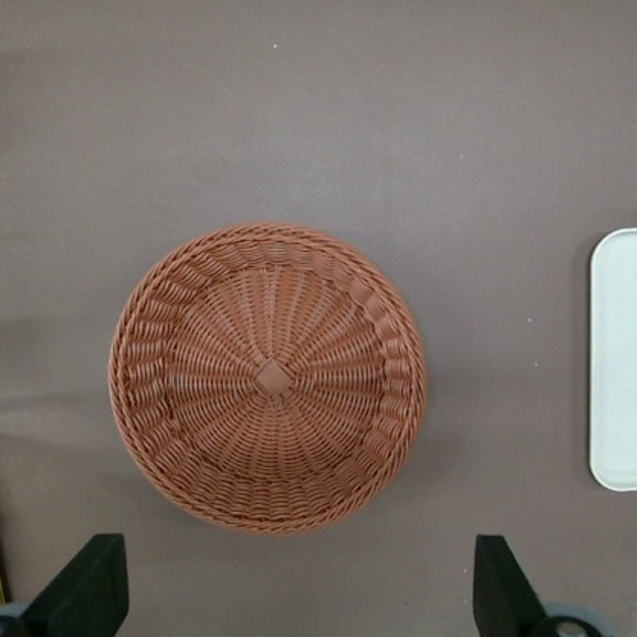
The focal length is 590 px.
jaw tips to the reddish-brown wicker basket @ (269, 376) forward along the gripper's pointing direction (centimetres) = 42.5
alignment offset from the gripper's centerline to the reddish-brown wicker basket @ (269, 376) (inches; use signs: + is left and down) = (2.5, 1.6)
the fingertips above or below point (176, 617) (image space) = above
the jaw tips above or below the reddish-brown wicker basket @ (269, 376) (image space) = below
